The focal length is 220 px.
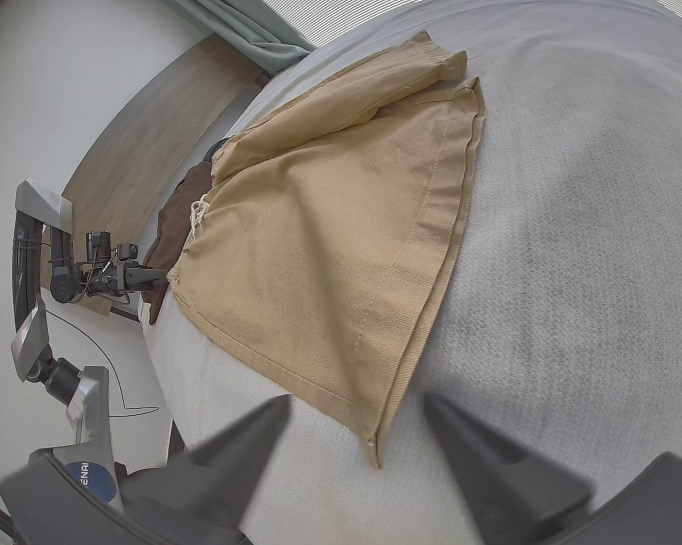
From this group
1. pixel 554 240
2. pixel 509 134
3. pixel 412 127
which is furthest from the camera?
pixel 412 127

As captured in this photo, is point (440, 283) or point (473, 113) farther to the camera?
point (473, 113)

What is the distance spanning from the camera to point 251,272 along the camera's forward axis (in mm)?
203

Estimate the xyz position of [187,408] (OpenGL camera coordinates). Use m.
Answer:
(-0.174, -0.149, -0.198)

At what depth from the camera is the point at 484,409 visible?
6.4 cm

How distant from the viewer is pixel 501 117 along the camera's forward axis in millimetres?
104

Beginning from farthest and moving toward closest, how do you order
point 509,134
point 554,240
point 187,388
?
point 187,388 → point 509,134 → point 554,240

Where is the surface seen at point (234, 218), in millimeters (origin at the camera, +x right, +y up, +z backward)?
(-137, 70, -272)

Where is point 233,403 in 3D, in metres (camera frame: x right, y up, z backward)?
(-0.085, -0.101, -0.150)

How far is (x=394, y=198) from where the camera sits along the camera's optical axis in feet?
0.437

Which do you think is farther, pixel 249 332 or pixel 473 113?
pixel 249 332

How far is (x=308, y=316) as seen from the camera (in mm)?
140

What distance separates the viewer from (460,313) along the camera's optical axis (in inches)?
3.29

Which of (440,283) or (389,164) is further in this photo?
(389,164)

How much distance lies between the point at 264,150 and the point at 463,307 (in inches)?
11.26

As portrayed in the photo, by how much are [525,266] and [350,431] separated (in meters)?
0.106

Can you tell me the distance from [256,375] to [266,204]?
6.77 inches

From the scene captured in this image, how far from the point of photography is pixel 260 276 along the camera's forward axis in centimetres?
19.2

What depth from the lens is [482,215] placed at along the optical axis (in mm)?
94

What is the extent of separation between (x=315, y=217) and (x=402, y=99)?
0.437 feet

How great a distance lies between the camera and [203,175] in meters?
0.508

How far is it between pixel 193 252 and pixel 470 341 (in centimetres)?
38.4

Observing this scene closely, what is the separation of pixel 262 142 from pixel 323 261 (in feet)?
0.687
